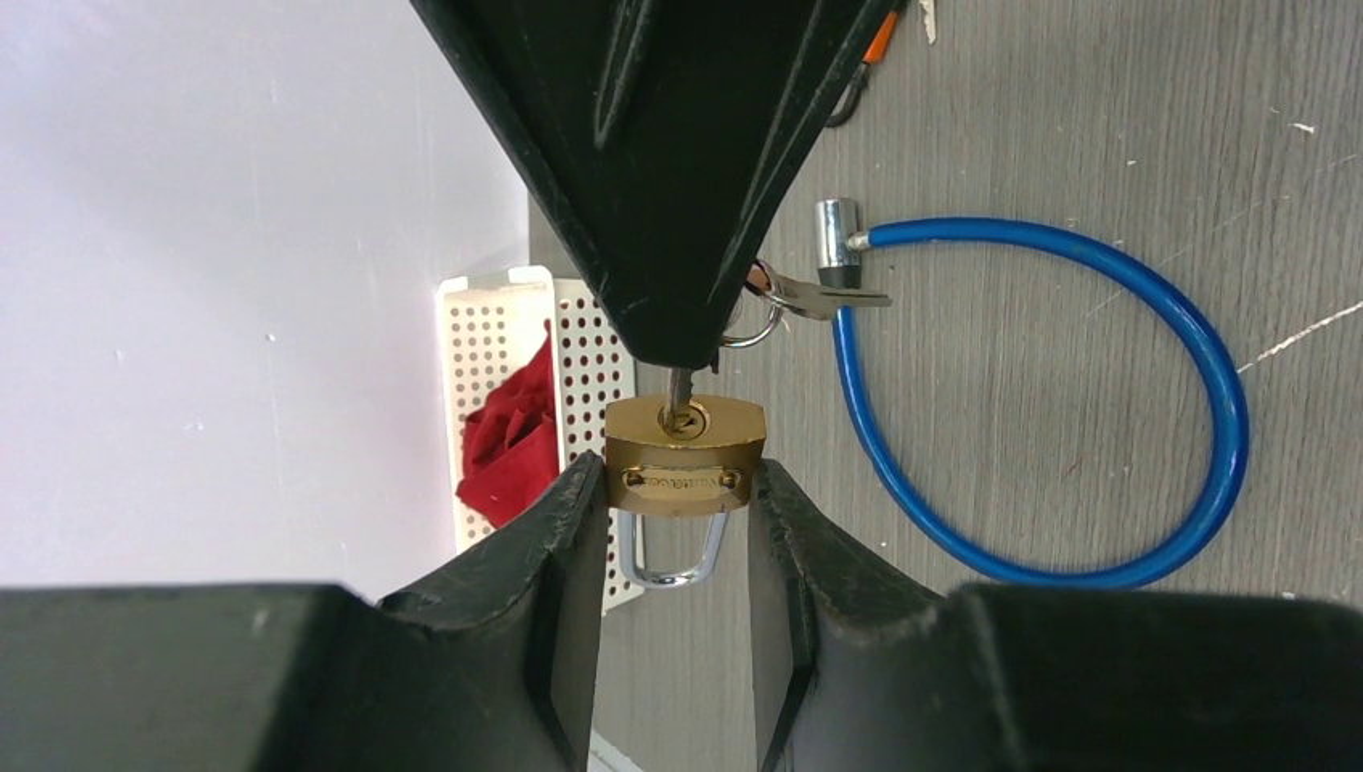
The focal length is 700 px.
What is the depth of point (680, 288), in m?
0.097
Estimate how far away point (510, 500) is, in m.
0.585
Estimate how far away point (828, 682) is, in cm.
6.6
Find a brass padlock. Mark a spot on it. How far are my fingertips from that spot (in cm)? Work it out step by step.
Where the fingertips would meet: pixel (669, 473), depth ≈ 14.9 cm
Brass padlock: pixel (679, 473), depth ≈ 12.9 cm
Forward = object depth - fingertip depth = 12.9 - 14.9 = -2.0 cm
Right of the fingertips ≈ 0.2 cm
Down from the fingertips ≈ -0.2 cm
Distance = √(forward² + right² + down²) = √((-2.0)² + 0.2² + (-0.2)²) = 2.0 cm
